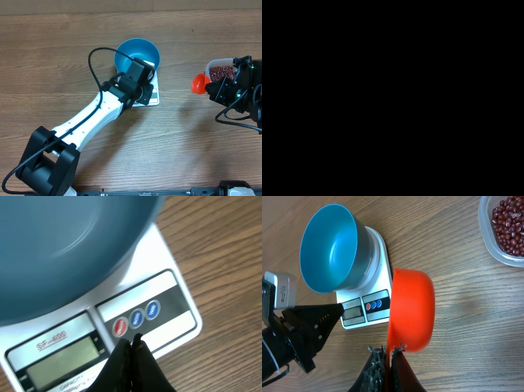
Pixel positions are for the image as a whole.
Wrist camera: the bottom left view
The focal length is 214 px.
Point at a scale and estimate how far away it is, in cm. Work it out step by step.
Location: (163, 248)
Edge pixels: (7, 377), (181, 275)
Size in pixels = sqrt((181 - 7)^2 + (377 - 275)^2) = 202 px
Real size ≈ 15.2 cm
Depth = focal length * real size / size in pixels = 214 * 15.2 / 202 = 16.1 cm
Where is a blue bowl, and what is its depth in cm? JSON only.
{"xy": [36, 228], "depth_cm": 14.8}
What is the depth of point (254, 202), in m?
0.210
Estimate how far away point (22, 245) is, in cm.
14.6
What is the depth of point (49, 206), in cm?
15.1
